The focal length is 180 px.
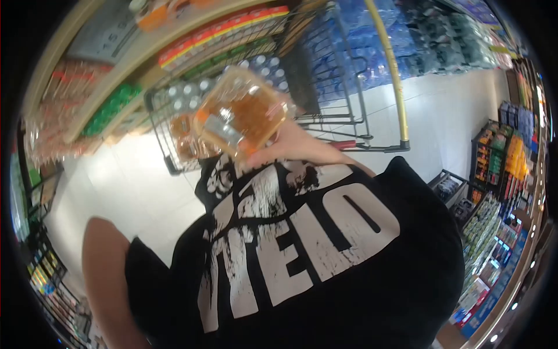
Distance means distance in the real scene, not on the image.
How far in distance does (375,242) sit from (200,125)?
0.238 meters

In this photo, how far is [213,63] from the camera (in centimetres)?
63.2

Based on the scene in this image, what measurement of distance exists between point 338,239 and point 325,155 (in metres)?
0.133

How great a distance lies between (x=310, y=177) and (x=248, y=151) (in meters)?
0.107

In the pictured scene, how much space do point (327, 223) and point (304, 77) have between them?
0.567m

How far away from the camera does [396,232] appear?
165mm

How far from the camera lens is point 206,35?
39.0 centimetres

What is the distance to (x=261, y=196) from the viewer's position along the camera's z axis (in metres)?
0.257

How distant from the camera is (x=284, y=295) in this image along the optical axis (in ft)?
0.520

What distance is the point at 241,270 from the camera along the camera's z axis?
182mm

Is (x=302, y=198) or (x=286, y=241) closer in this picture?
(x=286, y=241)

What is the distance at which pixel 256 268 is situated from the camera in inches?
7.63

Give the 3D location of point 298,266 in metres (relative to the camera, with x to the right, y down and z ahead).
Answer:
(0.014, 0.093, 0.181)

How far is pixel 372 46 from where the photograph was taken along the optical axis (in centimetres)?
55.0

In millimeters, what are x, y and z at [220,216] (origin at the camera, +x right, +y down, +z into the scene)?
(-97, 51, 251)

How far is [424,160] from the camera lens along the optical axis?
5.922 ft

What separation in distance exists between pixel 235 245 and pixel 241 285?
48mm

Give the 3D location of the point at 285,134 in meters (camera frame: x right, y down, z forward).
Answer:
(-0.001, -0.066, 0.244)

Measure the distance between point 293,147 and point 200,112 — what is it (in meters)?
0.133
